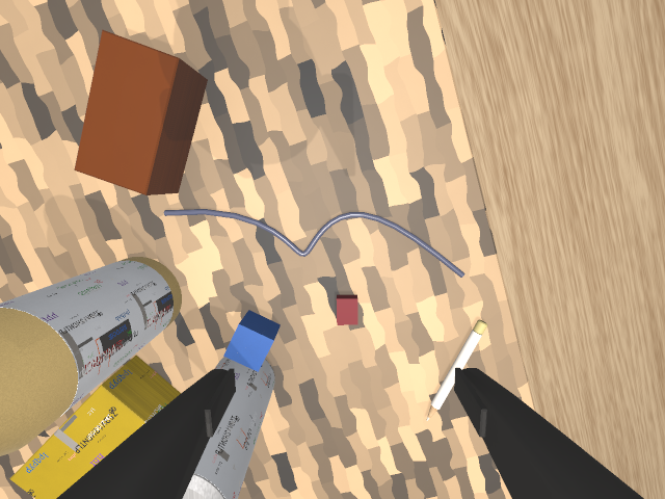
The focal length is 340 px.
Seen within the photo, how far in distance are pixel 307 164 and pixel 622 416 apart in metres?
1.320

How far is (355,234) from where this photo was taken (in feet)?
0.915

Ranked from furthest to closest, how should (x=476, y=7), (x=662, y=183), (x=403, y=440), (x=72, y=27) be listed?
(x=662, y=183)
(x=476, y=7)
(x=403, y=440)
(x=72, y=27)

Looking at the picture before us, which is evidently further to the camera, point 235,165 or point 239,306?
point 239,306

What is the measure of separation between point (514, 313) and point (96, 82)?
1.066 meters

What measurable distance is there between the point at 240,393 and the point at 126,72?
0.222 meters

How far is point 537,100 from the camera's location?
88.0cm

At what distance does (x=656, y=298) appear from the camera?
97.3cm

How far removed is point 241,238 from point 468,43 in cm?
87.0

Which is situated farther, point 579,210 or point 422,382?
point 579,210

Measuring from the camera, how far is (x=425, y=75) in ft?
0.836

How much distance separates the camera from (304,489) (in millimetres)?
327

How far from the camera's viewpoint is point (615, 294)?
97.4 cm

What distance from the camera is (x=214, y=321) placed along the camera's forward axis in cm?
29.6

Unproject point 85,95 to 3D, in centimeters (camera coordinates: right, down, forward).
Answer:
(-18.8, -11.8, 26.3)

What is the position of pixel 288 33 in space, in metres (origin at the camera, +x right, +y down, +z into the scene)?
(-0.032, -0.157, 0.251)

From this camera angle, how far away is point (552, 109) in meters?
0.884

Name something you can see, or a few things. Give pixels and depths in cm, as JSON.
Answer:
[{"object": "box", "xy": [96, 429], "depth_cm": 26.5}, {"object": "pen", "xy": [457, 363], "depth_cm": 29.1}, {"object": "bottle", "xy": [76, 340], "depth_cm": 17.9}, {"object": "can", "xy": [234, 435], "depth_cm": 20.9}, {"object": "block", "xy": [347, 310], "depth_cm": 28.1}, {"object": "cube", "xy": [251, 340], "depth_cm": 26.6}]
